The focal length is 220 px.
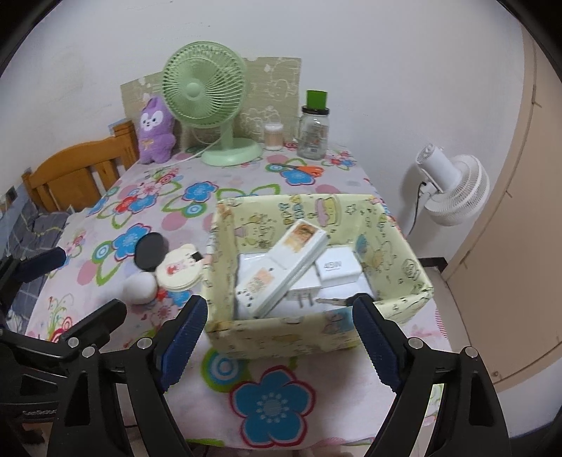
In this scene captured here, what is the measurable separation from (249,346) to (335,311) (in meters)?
0.07

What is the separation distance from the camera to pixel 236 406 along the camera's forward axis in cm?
16.7

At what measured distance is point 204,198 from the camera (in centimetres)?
41.4

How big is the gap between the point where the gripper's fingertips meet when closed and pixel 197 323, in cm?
5.4

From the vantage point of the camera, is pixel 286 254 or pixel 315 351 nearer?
pixel 315 351

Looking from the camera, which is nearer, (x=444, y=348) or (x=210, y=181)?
(x=444, y=348)

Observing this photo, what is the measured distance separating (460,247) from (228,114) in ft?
4.46

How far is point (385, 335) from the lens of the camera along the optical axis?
7.3 cm

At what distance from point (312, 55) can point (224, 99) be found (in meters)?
0.32

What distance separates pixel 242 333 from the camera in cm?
13.4

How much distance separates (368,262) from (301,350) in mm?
140

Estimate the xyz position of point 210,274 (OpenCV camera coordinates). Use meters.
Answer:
(-0.055, 0.027, 0.168)

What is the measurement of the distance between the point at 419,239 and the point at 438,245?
0.600 feet

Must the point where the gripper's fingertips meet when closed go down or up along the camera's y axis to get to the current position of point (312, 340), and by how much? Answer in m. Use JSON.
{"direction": "down", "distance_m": 0.043}

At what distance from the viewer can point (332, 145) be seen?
0.64 m

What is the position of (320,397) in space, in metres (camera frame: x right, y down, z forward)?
(0.042, 0.158, 0.175)

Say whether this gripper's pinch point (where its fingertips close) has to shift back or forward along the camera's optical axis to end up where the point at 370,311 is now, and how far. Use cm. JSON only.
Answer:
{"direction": "back", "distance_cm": 3.8}

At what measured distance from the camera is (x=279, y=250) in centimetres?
24.2

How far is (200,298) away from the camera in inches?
4.14

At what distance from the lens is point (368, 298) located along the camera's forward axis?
0.10m

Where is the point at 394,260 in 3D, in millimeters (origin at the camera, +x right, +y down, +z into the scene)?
(122, 21, 206)

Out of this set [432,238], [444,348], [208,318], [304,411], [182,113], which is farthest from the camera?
[432,238]

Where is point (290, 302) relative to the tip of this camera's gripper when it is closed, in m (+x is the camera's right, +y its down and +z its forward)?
(0.012, 0.036, 0.118)

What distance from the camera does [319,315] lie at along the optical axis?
14.1 centimetres

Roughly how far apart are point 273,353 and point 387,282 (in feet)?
0.47

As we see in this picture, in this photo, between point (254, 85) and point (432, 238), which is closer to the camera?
point (254, 85)

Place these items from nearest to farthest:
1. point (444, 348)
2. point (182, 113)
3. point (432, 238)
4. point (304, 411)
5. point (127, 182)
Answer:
point (304, 411)
point (444, 348)
point (182, 113)
point (127, 182)
point (432, 238)
